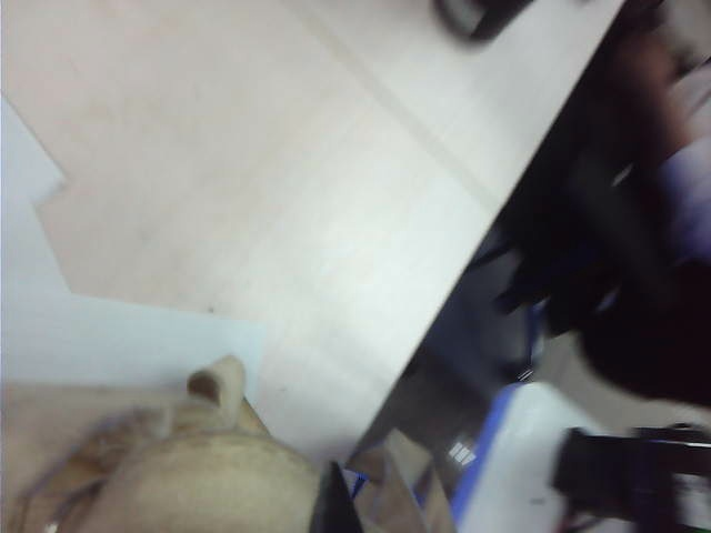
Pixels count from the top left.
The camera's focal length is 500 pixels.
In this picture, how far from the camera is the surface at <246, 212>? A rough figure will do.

0.34 m

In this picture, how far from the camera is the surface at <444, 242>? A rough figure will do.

0.41 m

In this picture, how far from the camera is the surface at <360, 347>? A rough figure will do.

0.36 m

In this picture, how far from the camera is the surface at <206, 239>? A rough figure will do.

0.33 m

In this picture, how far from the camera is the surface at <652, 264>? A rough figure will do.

0.75 m

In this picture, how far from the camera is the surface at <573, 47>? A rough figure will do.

0.52 m

